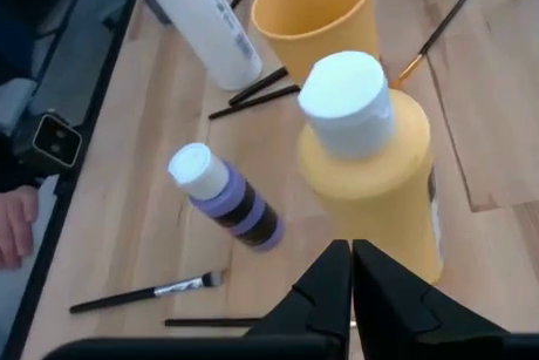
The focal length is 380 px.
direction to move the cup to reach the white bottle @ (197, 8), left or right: left
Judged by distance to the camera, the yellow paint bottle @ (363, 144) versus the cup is closer.
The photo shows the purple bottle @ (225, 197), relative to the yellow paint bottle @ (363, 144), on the left.
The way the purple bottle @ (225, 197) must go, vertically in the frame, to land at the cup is up.
